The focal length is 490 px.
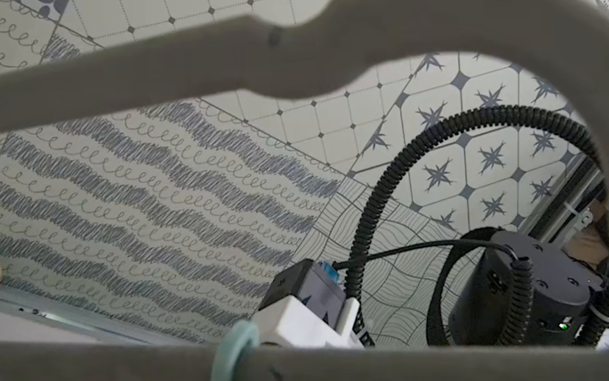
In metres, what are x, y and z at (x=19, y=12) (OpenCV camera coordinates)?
(-0.267, -0.158, 0.470)

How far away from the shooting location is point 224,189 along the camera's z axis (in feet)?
1.99

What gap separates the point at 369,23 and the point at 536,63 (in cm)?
2.3

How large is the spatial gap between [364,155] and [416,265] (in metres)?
0.21

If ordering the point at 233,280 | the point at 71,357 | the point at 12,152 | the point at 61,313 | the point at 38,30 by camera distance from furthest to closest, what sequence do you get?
1. the point at 233,280
2. the point at 61,313
3. the point at 12,152
4. the point at 38,30
5. the point at 71,357

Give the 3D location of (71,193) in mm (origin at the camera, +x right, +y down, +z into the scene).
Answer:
(-259, 1, 571)

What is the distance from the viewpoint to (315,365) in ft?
0.28

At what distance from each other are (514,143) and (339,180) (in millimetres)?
251

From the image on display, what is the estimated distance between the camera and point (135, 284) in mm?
650

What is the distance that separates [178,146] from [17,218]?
19.3cm

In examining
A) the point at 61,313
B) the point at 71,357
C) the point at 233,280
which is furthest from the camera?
the point at 233,280

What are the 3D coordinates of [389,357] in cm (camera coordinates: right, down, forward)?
(1.4, 2.5, 8.3)

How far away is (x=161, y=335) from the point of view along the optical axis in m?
0.68

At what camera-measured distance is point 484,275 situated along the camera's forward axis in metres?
0.28

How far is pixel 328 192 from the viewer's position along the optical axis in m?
0.64

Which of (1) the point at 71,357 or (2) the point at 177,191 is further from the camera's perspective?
(2) the point at 177,191

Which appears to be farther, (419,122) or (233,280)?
(233,280)

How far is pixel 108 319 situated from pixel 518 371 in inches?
25.03

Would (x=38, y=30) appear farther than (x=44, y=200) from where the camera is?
No

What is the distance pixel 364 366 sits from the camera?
3.28 inches

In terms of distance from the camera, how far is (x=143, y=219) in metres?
0.60

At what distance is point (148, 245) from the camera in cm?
62.5

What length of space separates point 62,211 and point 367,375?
57.3cm
